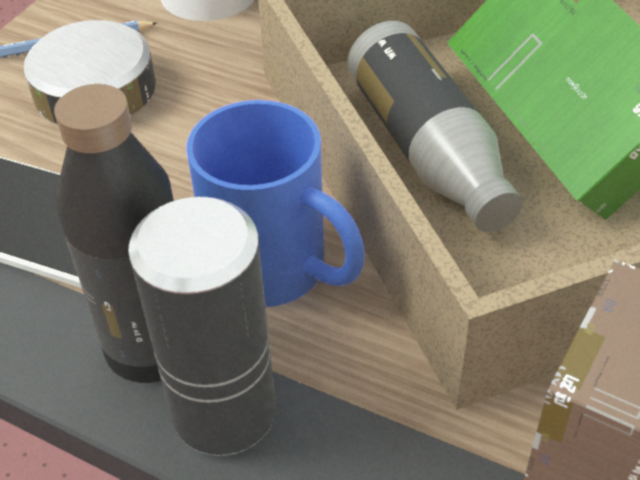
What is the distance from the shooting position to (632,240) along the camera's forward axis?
556mm

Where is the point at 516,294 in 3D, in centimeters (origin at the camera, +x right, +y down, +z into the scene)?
(9.1, 2.5, 43.8)

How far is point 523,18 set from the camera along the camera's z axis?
2.000 ft

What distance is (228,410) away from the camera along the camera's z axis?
0.438 m

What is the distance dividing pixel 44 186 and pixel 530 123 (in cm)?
30.4

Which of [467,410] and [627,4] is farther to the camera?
[627,4]

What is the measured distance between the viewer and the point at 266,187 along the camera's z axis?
1.528ft

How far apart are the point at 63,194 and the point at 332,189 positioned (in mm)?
211

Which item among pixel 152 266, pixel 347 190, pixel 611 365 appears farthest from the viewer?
pixel 347 190

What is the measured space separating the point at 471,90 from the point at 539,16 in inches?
2.93

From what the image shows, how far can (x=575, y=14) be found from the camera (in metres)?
0.583

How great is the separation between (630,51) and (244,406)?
11.96 inches

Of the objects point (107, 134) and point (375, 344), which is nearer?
point (107, 134)

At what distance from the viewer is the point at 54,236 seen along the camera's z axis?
1.847 ft

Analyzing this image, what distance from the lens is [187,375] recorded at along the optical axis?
1.368 feet

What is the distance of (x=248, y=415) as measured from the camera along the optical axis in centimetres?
44.8

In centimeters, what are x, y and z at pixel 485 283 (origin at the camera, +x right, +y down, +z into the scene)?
(9.4, 2.5, 53.7)
